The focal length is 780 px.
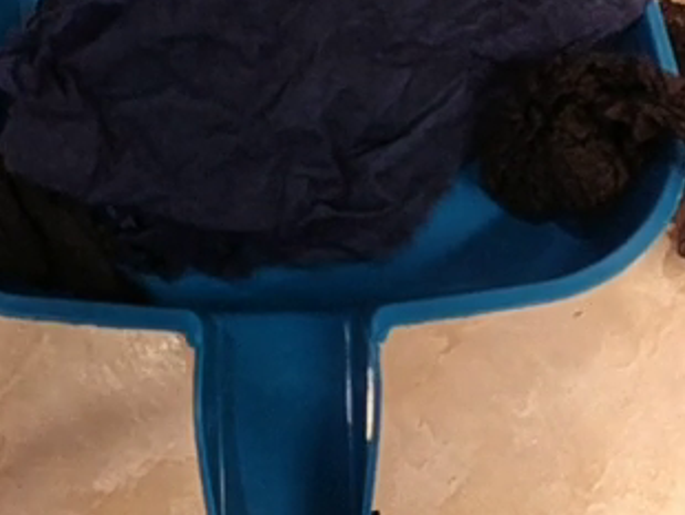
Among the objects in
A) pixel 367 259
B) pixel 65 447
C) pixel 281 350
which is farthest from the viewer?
pixel 65 447

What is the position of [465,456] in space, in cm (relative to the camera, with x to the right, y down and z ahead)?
(3.1, 5.0, 19.1)

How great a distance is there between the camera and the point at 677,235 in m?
0.186

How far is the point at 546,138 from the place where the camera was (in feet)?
0.353

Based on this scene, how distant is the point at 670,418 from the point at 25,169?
170 mm

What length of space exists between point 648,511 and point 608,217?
11.6 cm

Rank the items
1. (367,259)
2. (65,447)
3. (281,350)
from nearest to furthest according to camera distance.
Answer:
(281,350)
(367,259)
(65,447)

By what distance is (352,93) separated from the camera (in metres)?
0.095

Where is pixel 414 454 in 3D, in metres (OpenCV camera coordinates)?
(0.018, 0.049, 0.191)

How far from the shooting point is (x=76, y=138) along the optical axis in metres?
0.096

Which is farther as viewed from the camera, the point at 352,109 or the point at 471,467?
the point at 471,467

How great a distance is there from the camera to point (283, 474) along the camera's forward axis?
88mm

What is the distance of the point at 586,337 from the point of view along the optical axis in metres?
0.197

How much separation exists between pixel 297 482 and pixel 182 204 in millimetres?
38

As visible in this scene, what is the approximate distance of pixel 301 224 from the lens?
103 mm

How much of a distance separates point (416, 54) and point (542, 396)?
12.5 cm

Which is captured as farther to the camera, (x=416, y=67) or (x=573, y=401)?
(x=573, y=401)

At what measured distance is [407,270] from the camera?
0.113 metres

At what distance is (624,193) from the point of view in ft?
0.358

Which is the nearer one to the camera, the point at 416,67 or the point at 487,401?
the point at 416,67

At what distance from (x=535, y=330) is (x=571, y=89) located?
0.346ft

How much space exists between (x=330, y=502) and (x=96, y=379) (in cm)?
12.2

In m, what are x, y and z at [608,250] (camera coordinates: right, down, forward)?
(0.035, 0.000, 0.099)
